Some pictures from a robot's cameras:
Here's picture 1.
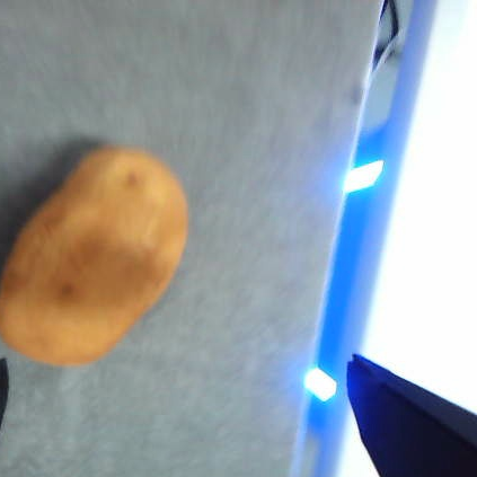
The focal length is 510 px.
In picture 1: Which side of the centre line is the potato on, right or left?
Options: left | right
left
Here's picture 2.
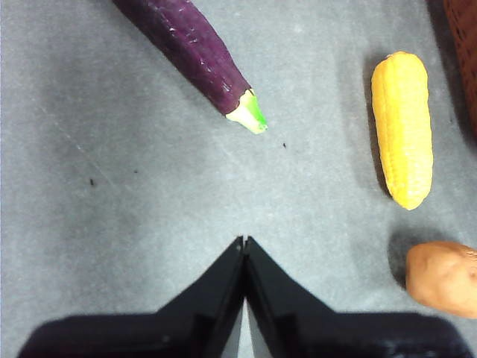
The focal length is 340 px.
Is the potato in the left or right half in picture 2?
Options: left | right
right
